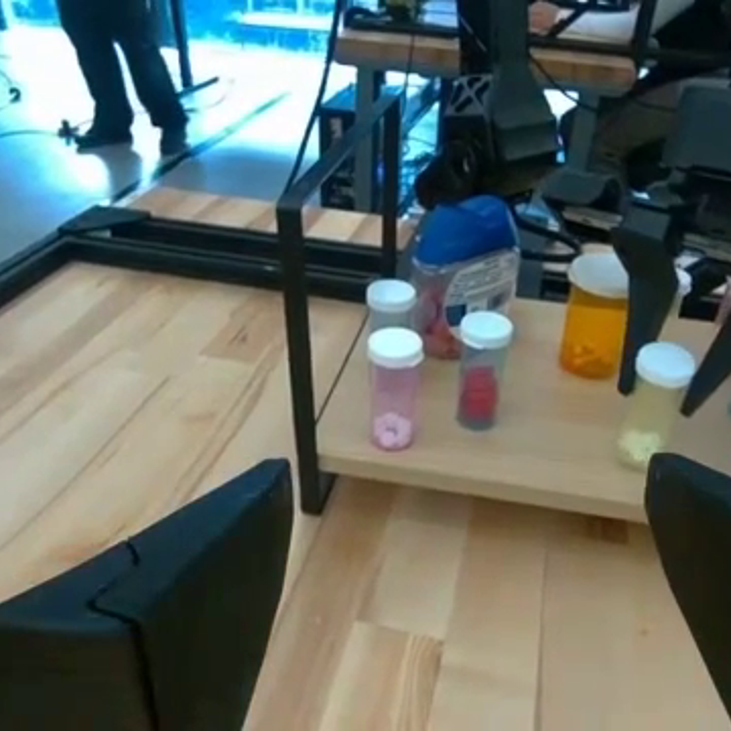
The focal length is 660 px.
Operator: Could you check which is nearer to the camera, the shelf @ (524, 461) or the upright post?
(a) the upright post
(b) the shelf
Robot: a
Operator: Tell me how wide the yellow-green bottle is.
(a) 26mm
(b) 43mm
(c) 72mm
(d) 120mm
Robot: a
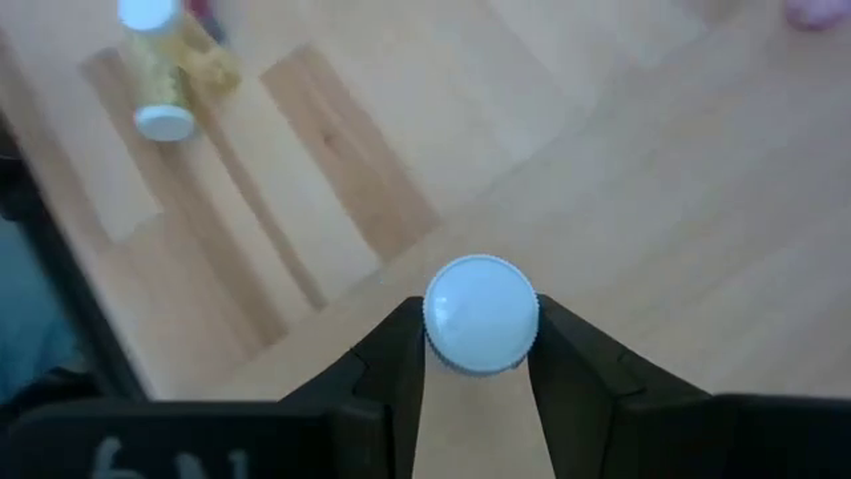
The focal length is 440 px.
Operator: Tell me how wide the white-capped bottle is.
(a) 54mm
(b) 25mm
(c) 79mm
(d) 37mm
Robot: b
